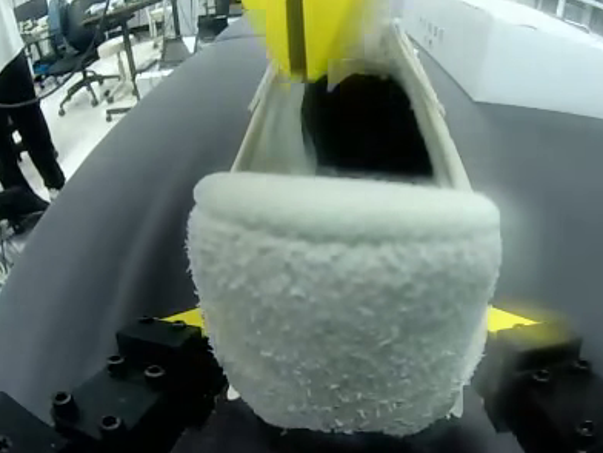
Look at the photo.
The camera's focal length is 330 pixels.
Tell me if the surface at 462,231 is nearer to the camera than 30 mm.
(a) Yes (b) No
b
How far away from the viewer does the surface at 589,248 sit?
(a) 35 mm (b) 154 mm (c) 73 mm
b
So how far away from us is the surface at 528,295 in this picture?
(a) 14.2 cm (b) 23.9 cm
a
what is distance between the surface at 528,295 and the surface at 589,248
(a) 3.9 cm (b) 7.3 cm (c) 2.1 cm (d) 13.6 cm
b
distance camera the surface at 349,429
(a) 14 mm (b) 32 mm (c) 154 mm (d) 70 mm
d
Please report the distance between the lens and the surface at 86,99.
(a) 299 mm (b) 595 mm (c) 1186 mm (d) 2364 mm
d
